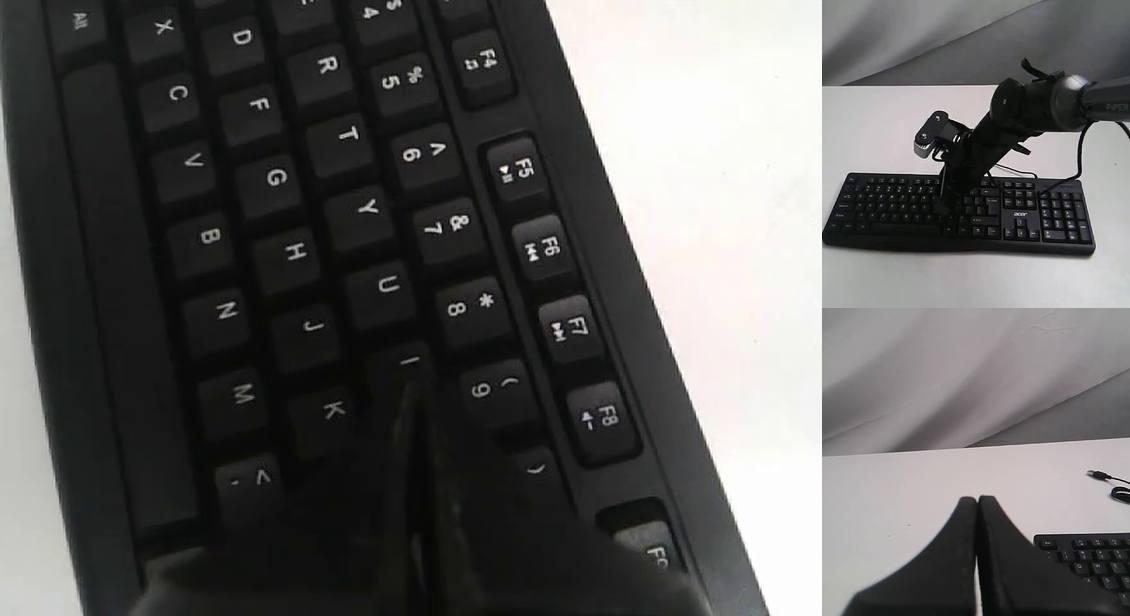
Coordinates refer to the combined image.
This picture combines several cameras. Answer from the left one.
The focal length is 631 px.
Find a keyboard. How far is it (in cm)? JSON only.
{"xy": [259, 180], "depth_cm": 15.3}
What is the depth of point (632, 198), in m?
0.165
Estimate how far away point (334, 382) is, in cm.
14.2
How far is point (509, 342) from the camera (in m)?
0.140
